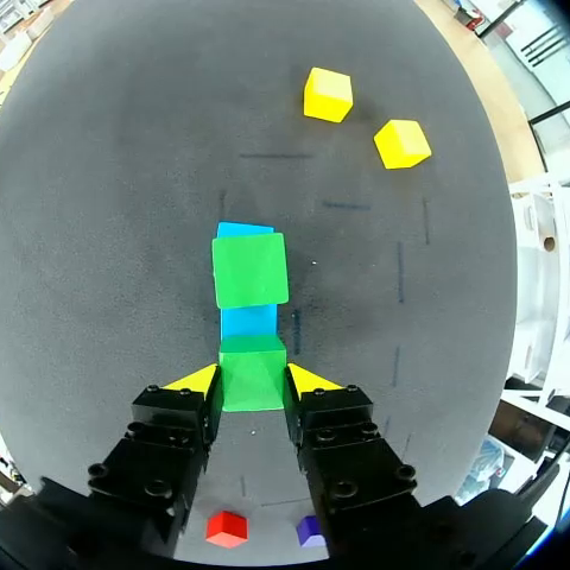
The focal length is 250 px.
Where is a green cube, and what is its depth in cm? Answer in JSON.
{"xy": [247, 261], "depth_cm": 10.2}
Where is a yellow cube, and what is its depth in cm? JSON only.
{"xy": [400, 141], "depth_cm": 14.0}
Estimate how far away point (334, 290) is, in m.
0.165
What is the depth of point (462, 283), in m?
0.172
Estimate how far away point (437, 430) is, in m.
0.175
